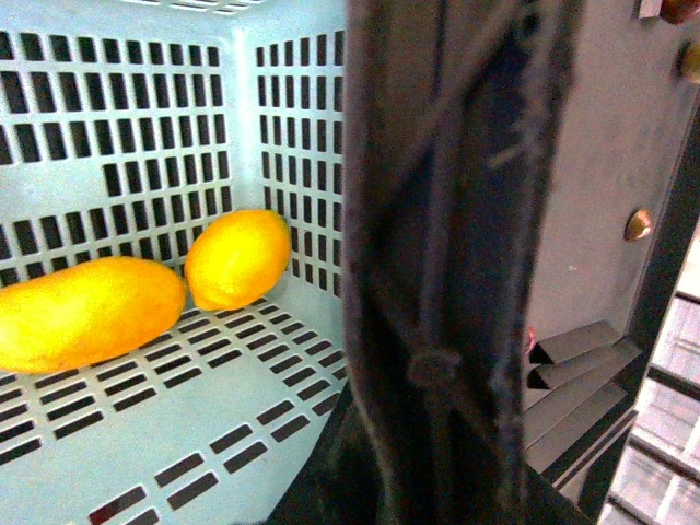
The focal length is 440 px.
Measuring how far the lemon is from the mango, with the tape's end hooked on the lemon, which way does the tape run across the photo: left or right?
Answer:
Left.
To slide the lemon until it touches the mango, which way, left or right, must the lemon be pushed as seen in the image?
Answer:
Left.
